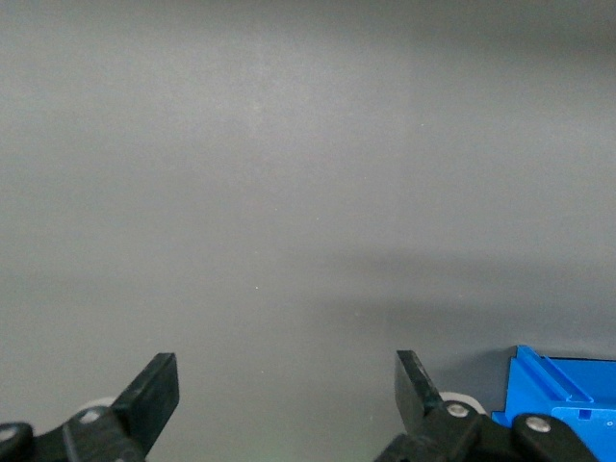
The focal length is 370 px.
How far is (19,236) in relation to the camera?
579 mm

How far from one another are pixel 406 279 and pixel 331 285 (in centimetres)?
11.2

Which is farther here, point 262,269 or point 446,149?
point 262,269

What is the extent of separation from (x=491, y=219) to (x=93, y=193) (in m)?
0.59

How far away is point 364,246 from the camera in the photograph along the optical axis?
0.55 metres

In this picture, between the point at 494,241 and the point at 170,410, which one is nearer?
the point at 170,410

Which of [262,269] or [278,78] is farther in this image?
[262,269]

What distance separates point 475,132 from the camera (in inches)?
20.08

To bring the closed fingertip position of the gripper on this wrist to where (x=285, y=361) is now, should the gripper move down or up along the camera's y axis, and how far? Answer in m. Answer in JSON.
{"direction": "down", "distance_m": 0.138}

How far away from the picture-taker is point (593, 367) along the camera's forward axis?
1.778ft

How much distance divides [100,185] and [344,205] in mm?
366

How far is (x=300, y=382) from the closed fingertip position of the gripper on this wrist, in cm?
46.5

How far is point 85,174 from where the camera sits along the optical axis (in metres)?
0.56

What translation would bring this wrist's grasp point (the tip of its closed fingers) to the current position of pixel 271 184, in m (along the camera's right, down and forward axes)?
(-0.047, -0.136, 0.380)

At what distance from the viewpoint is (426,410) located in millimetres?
113

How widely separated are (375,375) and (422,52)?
477 millimetres

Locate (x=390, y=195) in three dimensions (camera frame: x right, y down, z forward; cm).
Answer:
(11.3, -5.6, 53.4)

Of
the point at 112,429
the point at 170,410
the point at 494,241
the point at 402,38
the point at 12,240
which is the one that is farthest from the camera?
the point at 12,240

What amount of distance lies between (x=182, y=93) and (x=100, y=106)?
0.12 metres

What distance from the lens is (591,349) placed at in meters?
0.56

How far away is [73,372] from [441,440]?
704 mm

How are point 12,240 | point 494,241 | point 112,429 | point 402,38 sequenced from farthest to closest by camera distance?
point 12,240 → point 494,241 → point 402,38 → point 112,429

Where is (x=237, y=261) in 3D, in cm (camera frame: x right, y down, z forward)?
(-11.2, 4.0, 56.6)

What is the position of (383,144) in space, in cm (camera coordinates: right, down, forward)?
(10.2, -12.7, 52.2)

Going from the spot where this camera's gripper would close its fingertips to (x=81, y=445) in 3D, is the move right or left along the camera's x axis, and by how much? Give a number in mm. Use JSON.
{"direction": "left", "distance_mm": 48}

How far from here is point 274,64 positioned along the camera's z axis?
1.682 feet

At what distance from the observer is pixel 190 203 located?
0.56m
